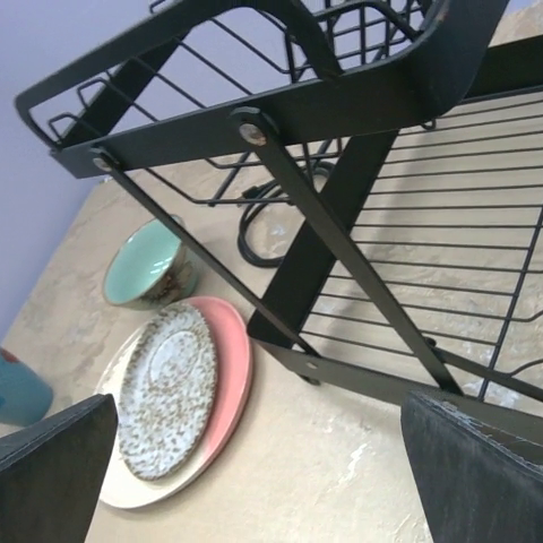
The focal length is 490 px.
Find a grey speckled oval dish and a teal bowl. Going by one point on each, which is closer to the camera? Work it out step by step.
Grey speckled oval dish: pixel (167, 389), depth ~ 45.8 cm
Teal bowl: pixel (138, 270), depth ~ 57.3 cm
Comparison: 45.8 < 57.3
Answer: grey speckled oval dish
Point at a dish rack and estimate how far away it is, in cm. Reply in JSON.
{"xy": [467, 200], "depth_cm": 38.0}
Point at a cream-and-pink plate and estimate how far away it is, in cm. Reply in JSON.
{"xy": [128, 492], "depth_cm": 42.0}
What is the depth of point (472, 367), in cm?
29.6
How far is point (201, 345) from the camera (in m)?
0.466
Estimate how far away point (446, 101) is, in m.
0.104
